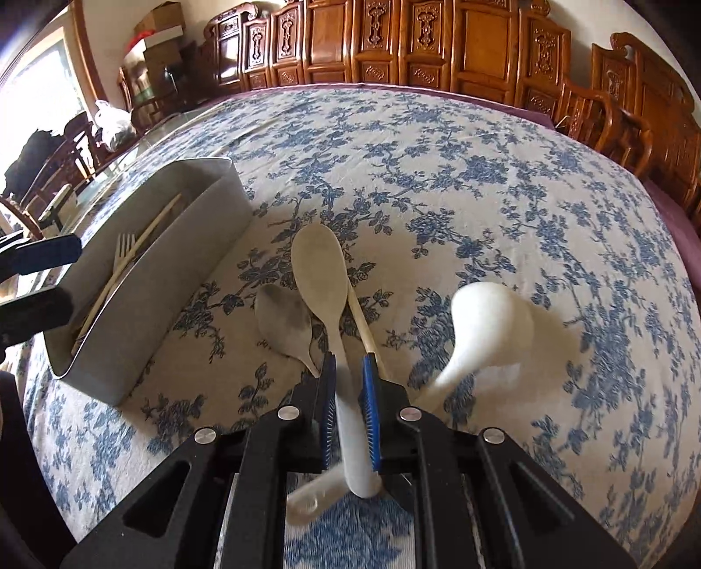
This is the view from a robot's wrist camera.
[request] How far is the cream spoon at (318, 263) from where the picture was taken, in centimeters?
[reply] 15.9 centimeters
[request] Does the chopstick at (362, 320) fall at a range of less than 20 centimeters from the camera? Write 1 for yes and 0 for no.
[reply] 1
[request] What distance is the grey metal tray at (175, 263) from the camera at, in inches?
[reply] 5.9 inches
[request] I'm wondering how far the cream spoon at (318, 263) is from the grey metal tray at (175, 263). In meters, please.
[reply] 0.095 meters
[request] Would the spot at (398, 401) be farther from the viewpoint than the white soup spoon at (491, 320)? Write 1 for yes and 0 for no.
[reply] 0
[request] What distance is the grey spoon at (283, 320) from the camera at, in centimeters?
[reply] 14.9 centimeters
